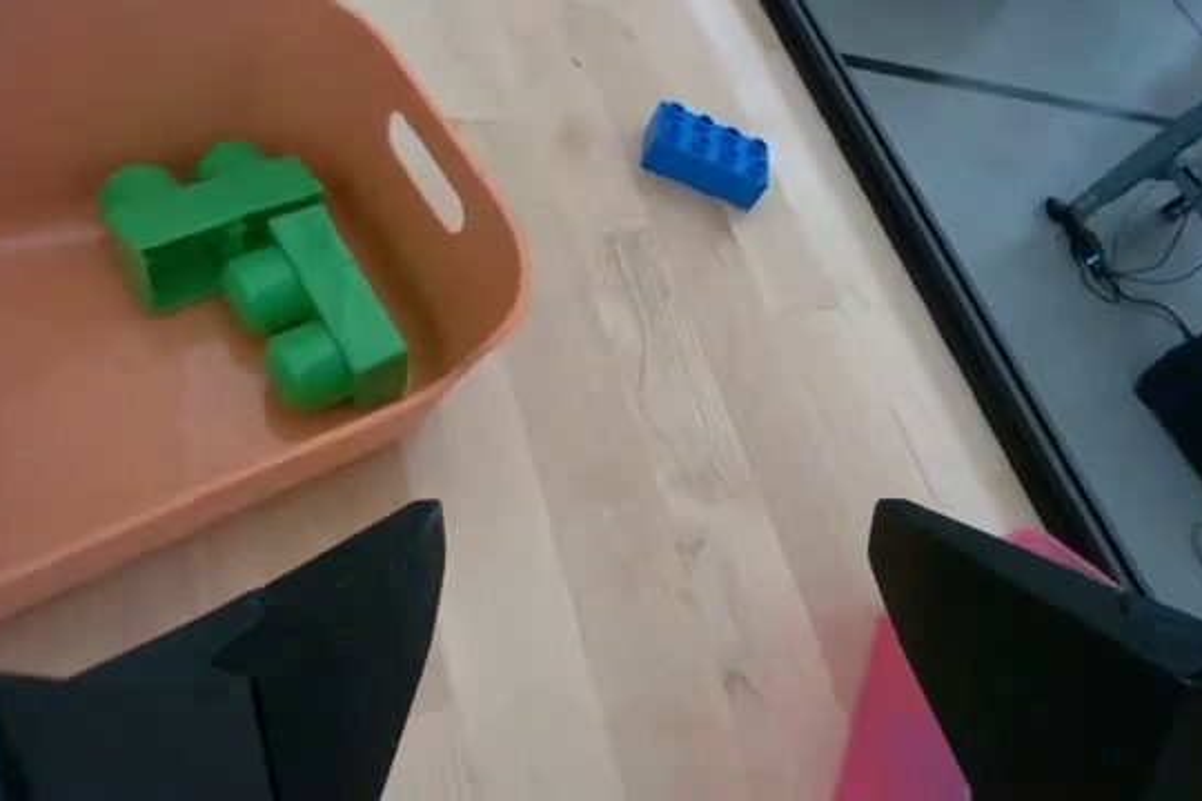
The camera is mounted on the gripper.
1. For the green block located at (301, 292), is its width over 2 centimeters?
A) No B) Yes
B
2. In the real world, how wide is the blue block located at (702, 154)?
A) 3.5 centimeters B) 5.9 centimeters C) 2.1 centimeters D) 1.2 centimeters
A
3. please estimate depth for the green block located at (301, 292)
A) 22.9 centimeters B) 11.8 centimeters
A
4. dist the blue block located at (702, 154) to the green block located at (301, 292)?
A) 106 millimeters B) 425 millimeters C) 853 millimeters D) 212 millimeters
D
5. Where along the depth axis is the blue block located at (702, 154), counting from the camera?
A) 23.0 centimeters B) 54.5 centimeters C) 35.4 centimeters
C
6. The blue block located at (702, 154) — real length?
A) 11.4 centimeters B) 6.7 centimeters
B
